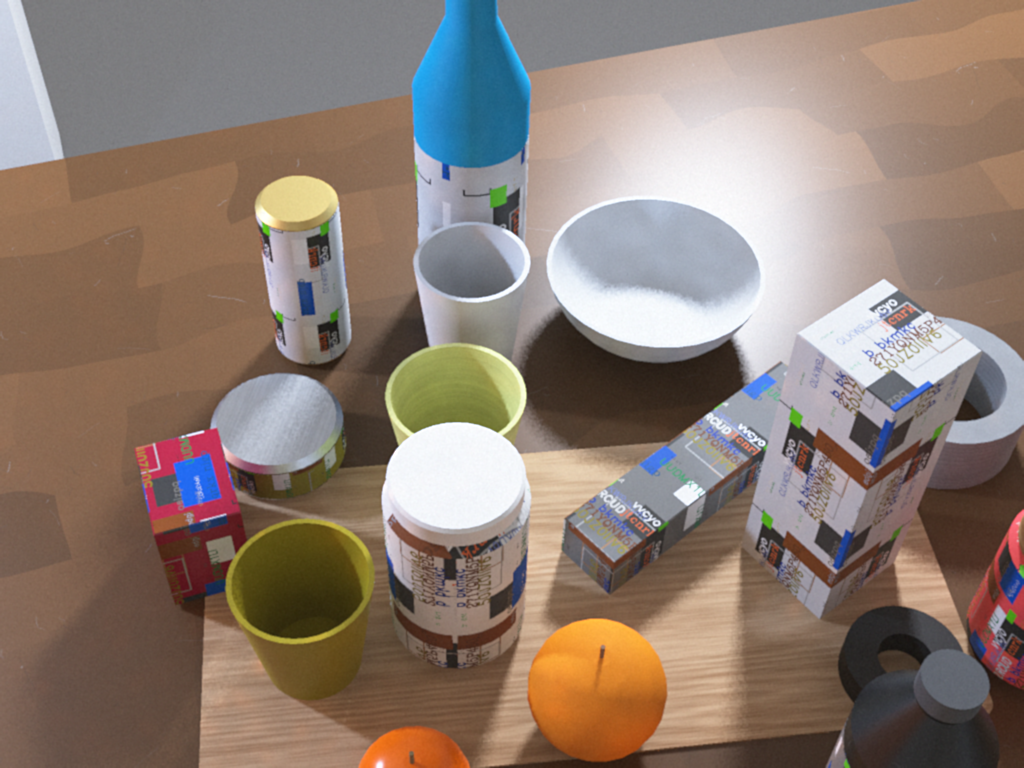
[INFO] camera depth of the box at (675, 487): 83 cm.
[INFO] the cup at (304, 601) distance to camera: 79 cm.
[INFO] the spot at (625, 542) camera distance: 81 cm.
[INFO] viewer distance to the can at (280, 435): 86 cm.
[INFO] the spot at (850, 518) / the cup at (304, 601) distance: 32 cm.
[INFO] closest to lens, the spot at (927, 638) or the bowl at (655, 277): The spot at (927, 638).
